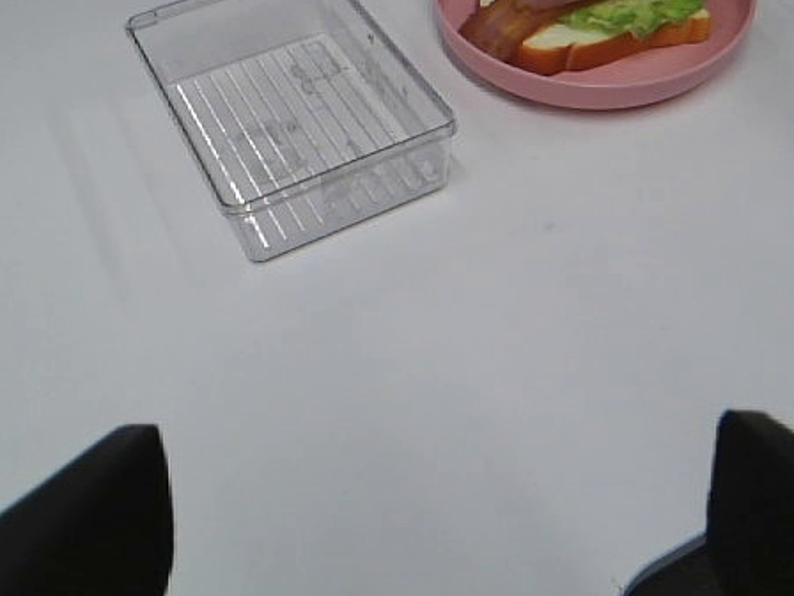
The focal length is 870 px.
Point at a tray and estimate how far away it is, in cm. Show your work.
Pixel: (314, 128)
Opposite edges: (193, 151), (392, 46)
Size in pixels = √((392 − 193)² + (151 − 46)²) = 225 px
Real size ≈ 13.5 cm
Depth = focal length × real size / size in pixels = 870 × 13.5 / 225 = 52.2 cm
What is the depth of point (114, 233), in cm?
48.7
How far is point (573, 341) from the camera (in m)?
0.429
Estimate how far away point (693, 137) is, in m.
0.522
